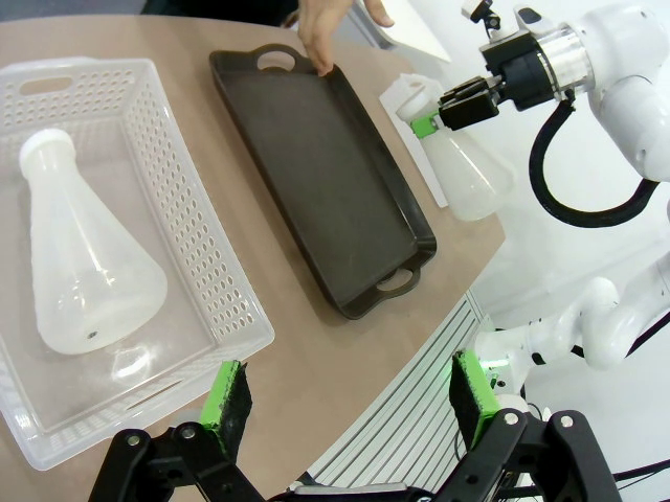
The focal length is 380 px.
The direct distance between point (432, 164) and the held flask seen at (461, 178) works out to 3.8 cm.
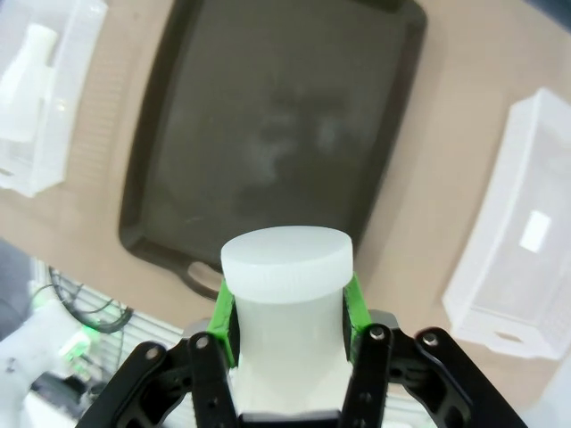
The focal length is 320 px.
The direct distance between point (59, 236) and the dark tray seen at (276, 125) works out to 37.9 cm.
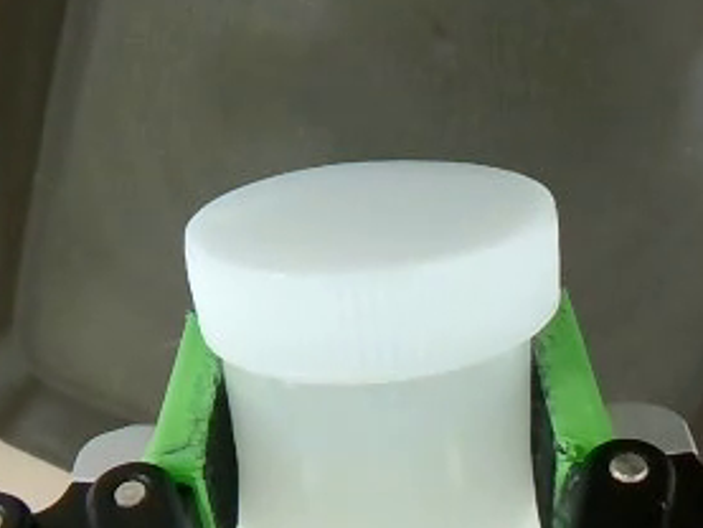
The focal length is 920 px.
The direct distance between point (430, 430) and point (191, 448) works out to 3.3 cm.
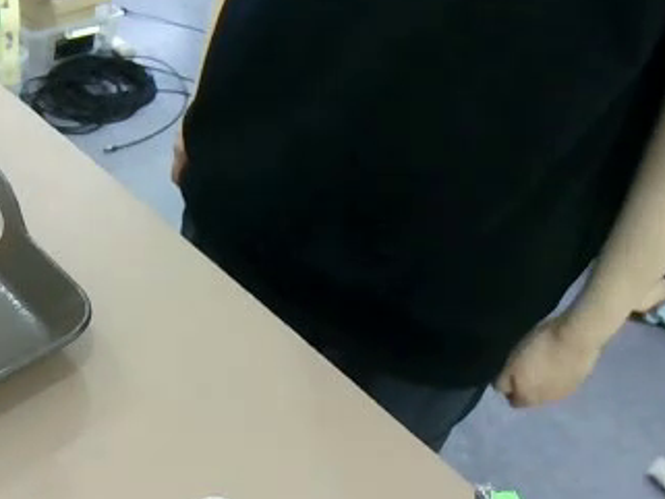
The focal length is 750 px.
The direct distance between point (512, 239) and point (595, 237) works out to 8.6 cm.
